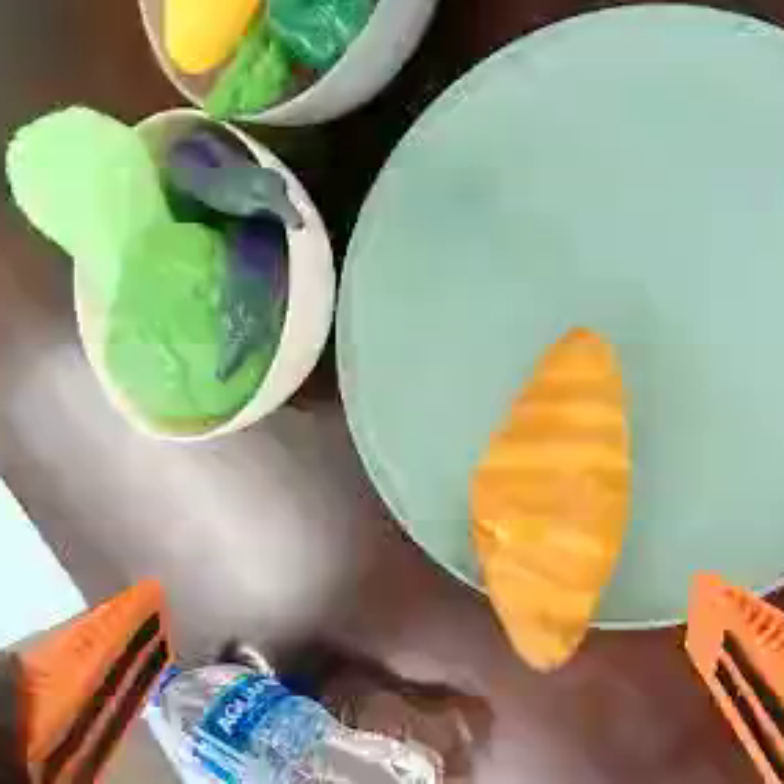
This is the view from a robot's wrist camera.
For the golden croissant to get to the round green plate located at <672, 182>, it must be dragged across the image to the right.
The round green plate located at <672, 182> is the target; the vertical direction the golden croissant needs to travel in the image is up.
